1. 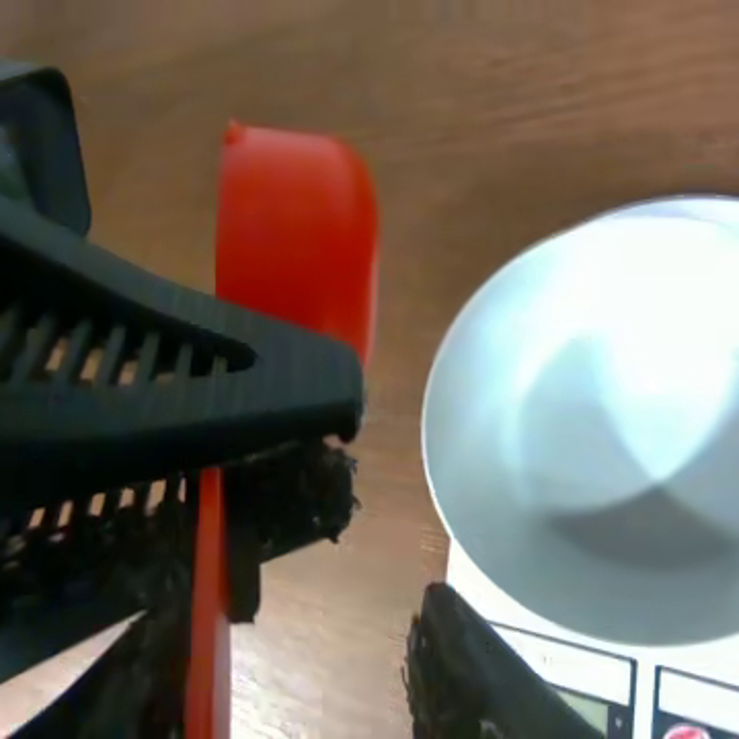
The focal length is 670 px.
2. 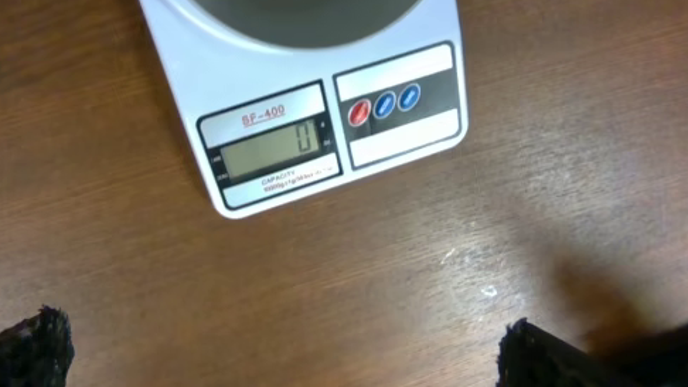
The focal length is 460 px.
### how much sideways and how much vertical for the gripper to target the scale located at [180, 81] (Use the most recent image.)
Left by 5.5 centimetres; up by 1.7 centimetres.

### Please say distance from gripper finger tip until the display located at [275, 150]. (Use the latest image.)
15.9 centimetres.

